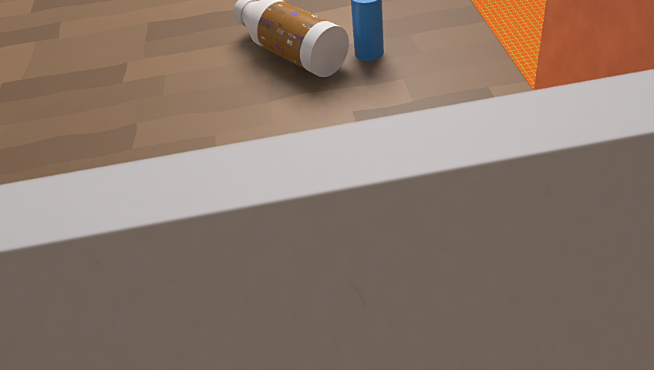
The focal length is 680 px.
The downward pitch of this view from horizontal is 43°.
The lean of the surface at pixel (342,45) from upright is 0°.
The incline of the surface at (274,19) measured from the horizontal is 36°.
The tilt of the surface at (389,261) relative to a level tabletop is 90°.
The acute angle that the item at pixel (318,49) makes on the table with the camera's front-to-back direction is 39°.
